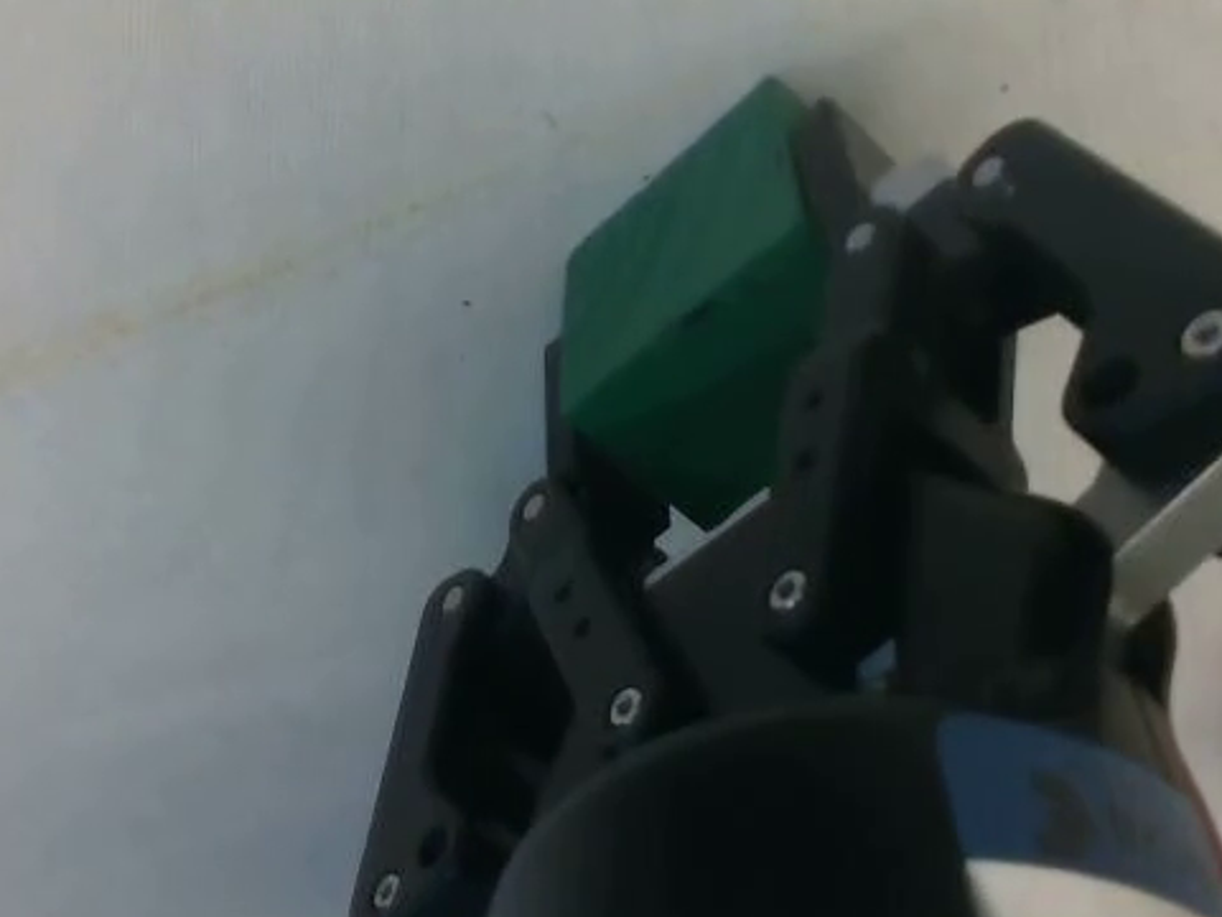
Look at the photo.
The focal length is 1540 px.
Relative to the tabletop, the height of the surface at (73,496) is 0.0 centimetres.
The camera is 24.0 centimetres above the tabletop.
